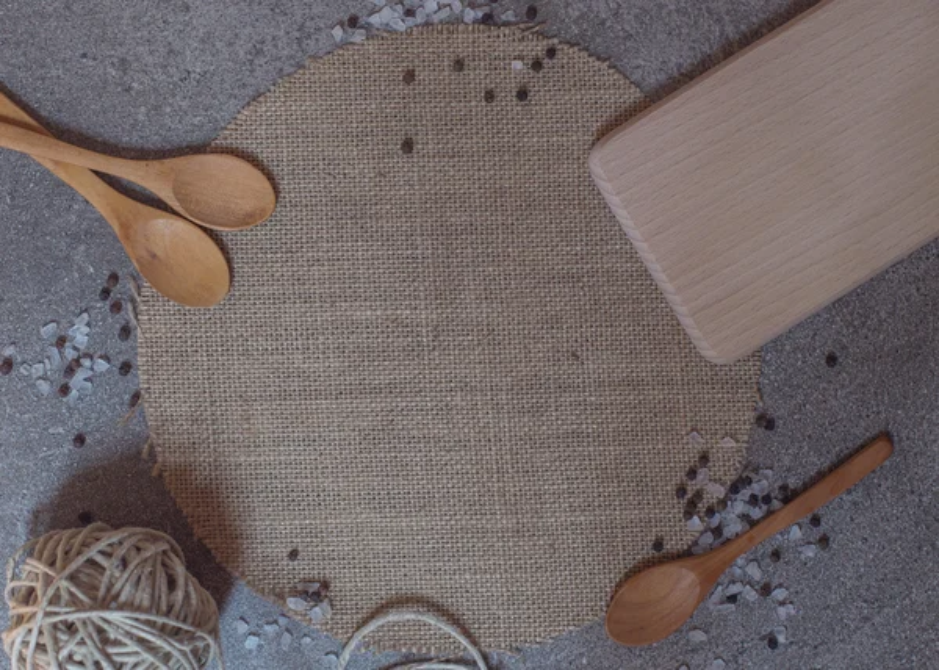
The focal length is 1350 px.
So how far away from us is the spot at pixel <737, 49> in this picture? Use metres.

0.541 m.

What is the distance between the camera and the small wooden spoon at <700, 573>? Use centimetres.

54.1 cm.

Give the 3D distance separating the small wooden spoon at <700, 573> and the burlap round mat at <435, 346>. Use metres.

0.140 m.

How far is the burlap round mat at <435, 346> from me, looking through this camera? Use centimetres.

54.6 cm.

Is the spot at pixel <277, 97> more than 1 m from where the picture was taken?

Nope.

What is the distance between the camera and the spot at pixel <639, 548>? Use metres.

0.549 m.

